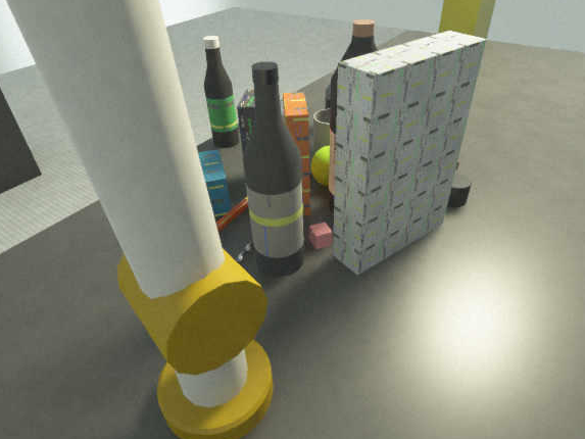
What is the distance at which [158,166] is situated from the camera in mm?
260

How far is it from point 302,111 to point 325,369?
1.215ft

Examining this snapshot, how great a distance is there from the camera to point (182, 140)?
10.48 inches

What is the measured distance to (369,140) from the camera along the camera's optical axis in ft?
1.60

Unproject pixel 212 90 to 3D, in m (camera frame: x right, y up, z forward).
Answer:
(-0.166, 0.270, 0.876)

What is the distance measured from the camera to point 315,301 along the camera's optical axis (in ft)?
1.93

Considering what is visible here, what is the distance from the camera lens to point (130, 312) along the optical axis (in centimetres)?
58.5

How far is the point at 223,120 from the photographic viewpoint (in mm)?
917

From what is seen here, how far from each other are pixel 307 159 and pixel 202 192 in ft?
1.28

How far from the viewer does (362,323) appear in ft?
1.82

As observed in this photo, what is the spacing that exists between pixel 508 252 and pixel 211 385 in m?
0.49

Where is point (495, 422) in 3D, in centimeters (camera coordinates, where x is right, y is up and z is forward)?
(21.9, -21.8, 44.4)

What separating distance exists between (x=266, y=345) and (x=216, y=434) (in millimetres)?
134

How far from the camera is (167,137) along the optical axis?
25.5 centimetres

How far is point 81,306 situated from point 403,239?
0.49 m

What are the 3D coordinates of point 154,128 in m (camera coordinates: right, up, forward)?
(-0.081, 0.054, 0.246)

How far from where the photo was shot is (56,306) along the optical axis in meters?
0.60

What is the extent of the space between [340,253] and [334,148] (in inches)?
6.66
